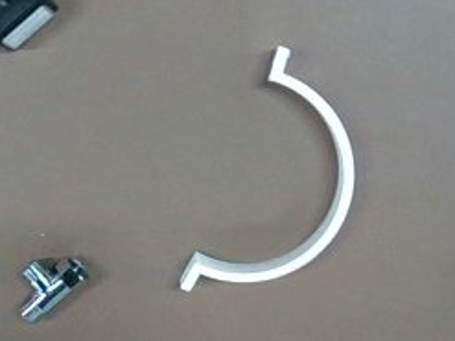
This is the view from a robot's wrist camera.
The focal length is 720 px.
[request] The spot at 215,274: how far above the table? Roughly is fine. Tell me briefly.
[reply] Its height is 2 cm.
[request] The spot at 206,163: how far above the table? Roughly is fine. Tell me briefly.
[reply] It's 0 cm up.
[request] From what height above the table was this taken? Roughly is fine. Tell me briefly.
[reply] It's 54 cm up.
